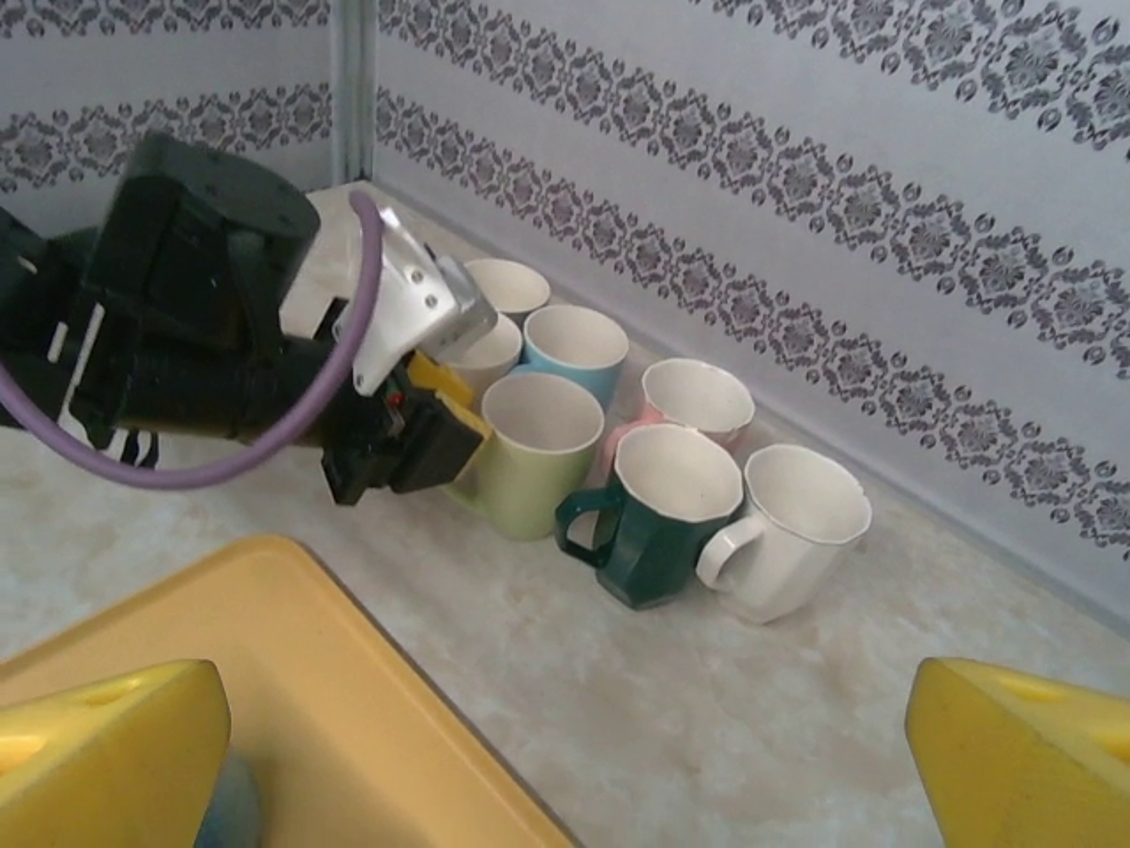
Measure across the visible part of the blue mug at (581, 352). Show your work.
True span: about 8.4 cm
Edge pixels: (523, 328), (621, 369)
Span in pixels = sqrt((621 - 523)^2 + (369 - 328)^2) = 106 px
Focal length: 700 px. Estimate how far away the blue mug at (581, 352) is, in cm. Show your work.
Distance = focal length * true span / span in pixels = 700 * 8.4 / 106 = 55.5 cm
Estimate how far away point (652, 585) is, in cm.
45.4
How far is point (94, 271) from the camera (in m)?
0.25
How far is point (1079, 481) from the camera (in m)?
0.57
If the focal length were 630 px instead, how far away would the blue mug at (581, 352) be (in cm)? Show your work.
Distance = focal length * true span / span in pixels = 630 * 8.4 / 106 = 49.9 cm
